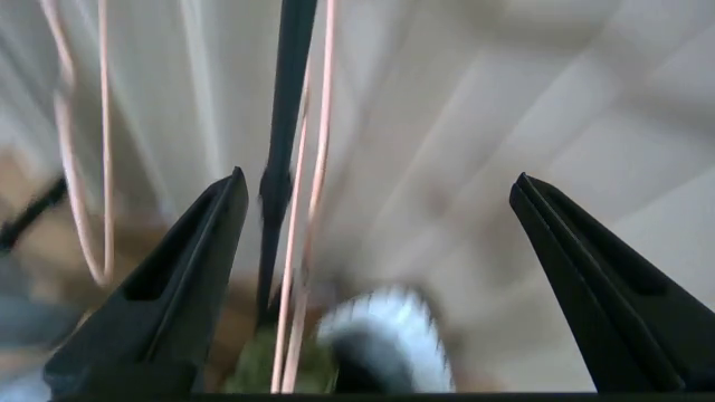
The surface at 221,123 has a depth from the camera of 0.647 m.
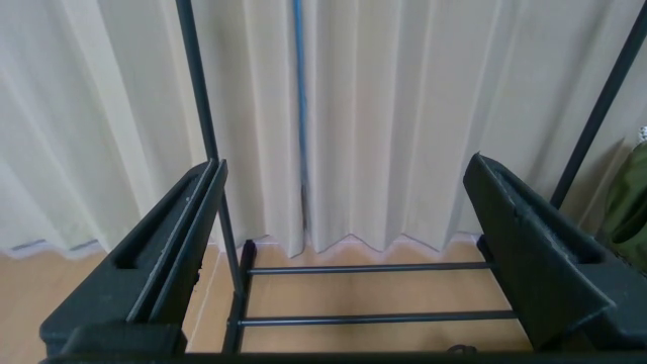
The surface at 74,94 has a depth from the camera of 0.799 m.
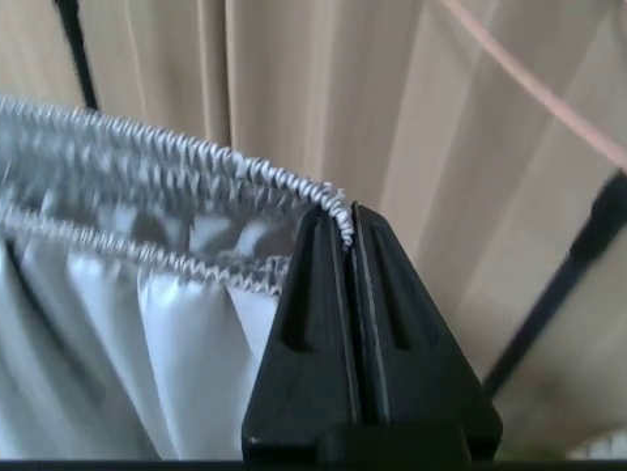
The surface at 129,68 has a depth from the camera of 0.835 m.
